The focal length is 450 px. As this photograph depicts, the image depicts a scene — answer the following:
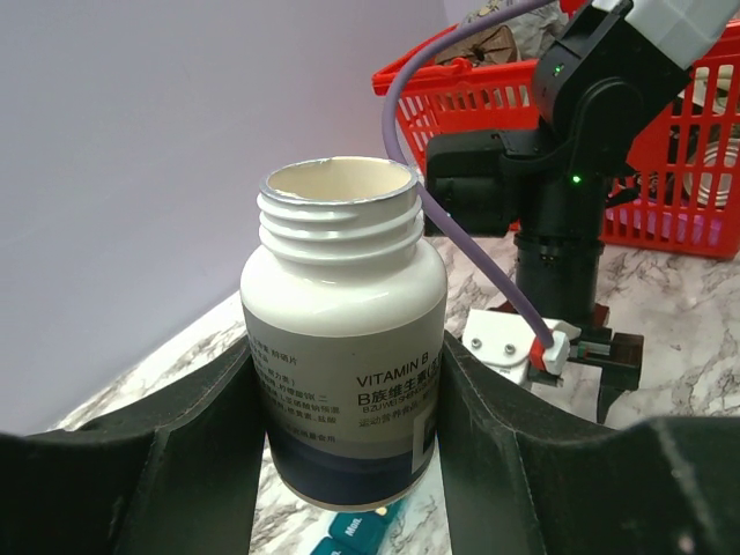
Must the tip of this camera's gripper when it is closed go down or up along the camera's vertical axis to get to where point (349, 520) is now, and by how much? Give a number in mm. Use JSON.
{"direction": "down", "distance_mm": 170}

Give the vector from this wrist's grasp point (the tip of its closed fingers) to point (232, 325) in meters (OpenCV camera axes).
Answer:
(-0.207, 0.046, 0.539)

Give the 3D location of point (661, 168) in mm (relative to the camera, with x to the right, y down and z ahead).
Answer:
(282, -112, 437)

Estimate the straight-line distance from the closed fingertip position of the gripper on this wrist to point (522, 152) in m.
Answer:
0.197

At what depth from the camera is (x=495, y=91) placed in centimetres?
50.5

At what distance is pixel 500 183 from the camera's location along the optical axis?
29.8 cm

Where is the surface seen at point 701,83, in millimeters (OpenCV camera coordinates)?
(280, -170, 382)

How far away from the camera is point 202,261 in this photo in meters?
0.728

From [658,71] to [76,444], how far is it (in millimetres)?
297

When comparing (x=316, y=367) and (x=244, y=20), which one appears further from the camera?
(x=244, y=20)

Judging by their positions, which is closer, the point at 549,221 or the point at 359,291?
the point at 359,291

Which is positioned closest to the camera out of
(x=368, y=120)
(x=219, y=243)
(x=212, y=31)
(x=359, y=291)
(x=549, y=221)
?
(x=359, y=291)

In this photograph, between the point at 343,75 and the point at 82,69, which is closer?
the point at 82,69

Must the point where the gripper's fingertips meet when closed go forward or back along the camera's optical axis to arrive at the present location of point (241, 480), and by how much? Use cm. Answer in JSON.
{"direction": "back", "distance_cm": 4.3}

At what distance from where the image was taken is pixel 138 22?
0.578 m

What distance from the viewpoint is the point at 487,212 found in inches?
12.00

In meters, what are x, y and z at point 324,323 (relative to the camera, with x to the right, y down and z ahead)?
(-0.010, 0.008, 0.091)

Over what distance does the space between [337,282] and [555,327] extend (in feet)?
0.710

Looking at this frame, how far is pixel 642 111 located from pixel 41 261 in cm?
67.7

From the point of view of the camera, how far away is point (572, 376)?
0.423 m

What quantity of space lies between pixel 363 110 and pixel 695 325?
642 mm

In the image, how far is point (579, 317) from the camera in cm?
31.2

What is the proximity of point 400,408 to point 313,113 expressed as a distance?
0.754 meters

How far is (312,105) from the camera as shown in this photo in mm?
773

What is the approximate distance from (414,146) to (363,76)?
270 millimetres

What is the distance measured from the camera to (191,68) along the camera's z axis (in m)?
0.634

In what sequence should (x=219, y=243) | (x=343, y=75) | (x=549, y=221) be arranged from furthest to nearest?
1. (x=343, y=75)
2. (x=219, y=243)
3. (x=549, y=221)
